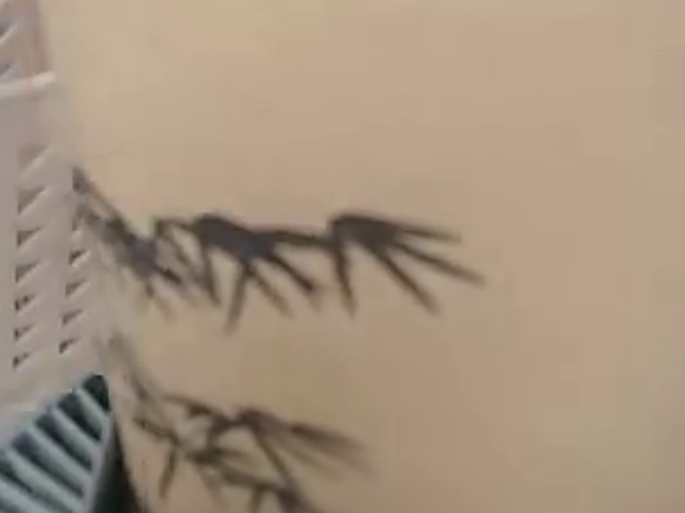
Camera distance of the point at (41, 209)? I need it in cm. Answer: ~26.6 cm.
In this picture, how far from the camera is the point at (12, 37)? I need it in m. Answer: ~0.303 m.
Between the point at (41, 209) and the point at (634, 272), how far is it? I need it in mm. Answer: ~221 mm.
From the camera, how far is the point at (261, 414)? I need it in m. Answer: ~0.078 m.
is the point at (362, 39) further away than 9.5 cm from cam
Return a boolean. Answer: False
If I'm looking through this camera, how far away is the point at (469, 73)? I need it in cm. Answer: ~6.1 cm.
